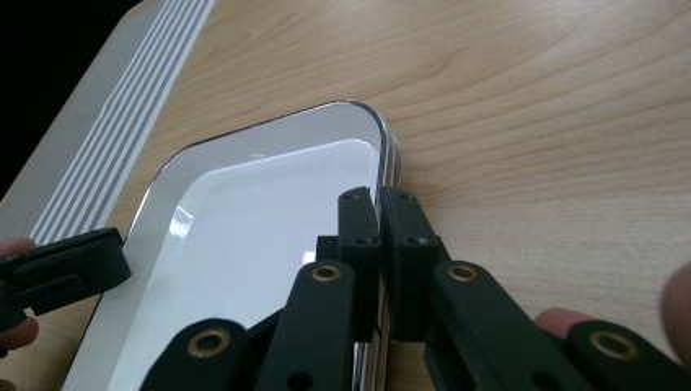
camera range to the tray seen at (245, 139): 18.8 centimetres
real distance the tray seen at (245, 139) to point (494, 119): 12.2 centimetres
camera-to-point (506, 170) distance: 13.2 centimetres
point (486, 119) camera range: 14.6 centimetres
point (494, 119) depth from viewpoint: 14.4 centimetres
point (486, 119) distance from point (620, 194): 5.5 centimetres
